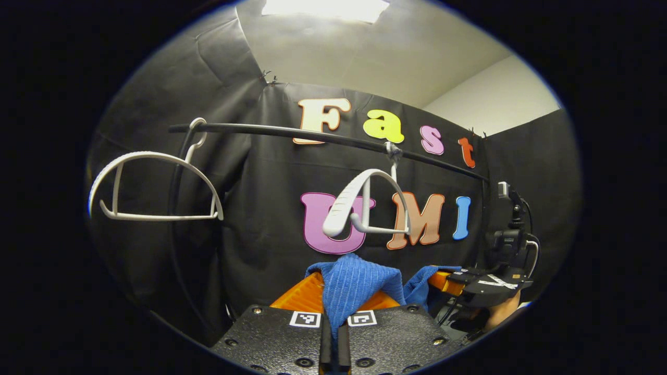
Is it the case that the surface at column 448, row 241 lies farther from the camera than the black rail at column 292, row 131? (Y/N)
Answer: Y
